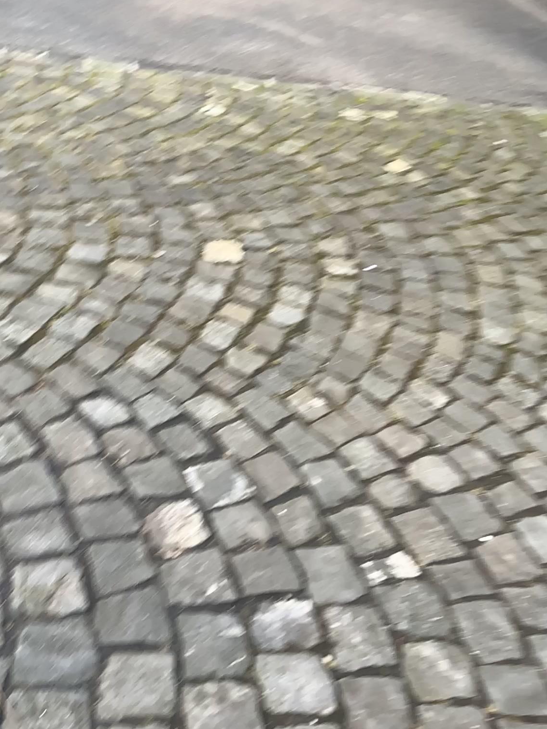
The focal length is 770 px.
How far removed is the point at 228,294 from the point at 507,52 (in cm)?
337

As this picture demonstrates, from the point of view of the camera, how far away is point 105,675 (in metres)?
1.01

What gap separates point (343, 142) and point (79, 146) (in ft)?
3.18

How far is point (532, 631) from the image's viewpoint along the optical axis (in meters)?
1.23

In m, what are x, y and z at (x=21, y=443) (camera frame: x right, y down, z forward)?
(-0.44, 0.14, 1.34)

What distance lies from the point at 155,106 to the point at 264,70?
2.51 feet

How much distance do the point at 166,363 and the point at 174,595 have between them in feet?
1.90

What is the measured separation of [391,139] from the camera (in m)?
2.94

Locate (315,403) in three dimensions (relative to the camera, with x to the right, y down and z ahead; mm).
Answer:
(85, 80, 1584)

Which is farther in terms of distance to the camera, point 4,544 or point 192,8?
point 192,8

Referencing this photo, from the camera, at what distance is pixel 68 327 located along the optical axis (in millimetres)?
1631

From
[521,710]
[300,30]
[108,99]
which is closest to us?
[521,710]

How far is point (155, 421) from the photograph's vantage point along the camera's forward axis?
1458 mm

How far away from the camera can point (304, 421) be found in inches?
60.5

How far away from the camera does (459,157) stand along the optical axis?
9.55 ft

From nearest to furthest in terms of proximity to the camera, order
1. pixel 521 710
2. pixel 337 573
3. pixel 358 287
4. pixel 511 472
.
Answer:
pixel 521 710 < pixel 337 573 < pixel 511 472 < pixel 358 287

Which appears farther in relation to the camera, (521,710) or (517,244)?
(517,244)

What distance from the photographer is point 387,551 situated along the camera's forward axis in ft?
4.29

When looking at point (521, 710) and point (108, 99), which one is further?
point (108, 99)

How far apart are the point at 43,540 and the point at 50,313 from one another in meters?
0.64

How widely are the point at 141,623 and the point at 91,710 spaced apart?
0.14m

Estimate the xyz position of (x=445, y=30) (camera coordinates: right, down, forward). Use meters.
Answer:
(0.99, -1.93, 4.46)

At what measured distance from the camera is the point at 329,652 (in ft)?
3.61
